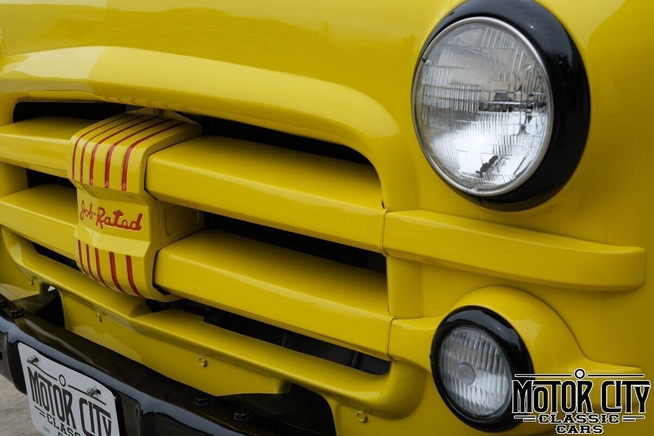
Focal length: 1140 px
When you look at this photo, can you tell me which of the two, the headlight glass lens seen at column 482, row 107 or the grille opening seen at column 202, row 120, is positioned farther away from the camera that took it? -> The grille opening
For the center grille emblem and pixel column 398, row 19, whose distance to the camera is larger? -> The center grille emblem
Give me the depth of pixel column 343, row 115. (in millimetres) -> 1211 mm
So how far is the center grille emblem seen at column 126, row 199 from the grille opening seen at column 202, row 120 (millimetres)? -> 145 mm
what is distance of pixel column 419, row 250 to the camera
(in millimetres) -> 1165 mm
